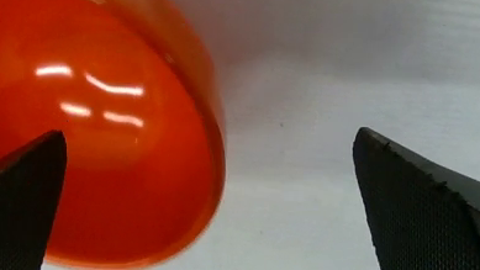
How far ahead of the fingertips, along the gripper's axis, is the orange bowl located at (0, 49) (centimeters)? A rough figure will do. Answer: 3
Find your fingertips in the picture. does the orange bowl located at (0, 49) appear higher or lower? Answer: higher
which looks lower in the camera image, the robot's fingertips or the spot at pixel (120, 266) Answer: the spot at pixel (120, 266)
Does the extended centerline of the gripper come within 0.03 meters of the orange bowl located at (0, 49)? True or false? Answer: false
